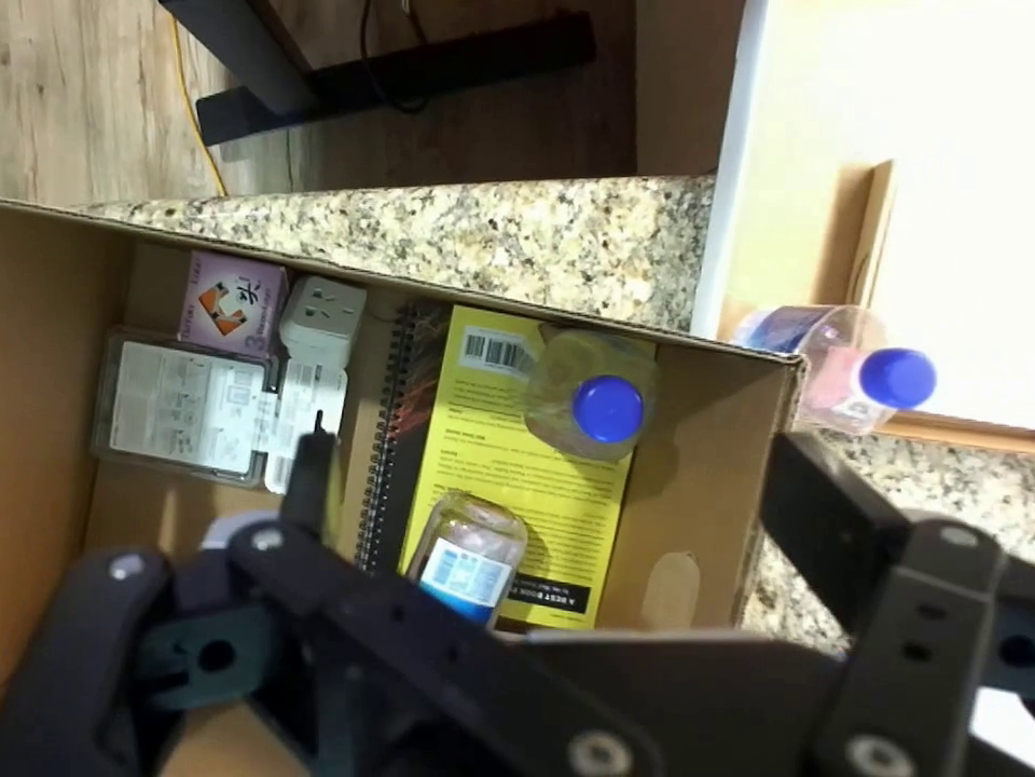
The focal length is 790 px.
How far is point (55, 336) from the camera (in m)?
0.49
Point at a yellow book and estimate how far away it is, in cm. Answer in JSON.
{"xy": [470, 432], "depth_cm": 54.1}
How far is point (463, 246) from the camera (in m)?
0.57
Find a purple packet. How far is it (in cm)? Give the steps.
Position in the image: (235, 302)
Endpoints: (183, 297), (278, 316)
Size in the image = √((278 - 183)² + (316 - 297)²) = 97 px
Physical size ≈ 6.3 cm
Distance = focal length × physical size / size in the image = 790 × 6.3 / 97 = 51.3 cm
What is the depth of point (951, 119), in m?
0.54
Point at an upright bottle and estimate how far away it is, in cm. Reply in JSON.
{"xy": [592, 393], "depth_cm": 35.2}
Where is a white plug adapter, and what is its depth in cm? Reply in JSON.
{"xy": [325, 325], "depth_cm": 52.4}
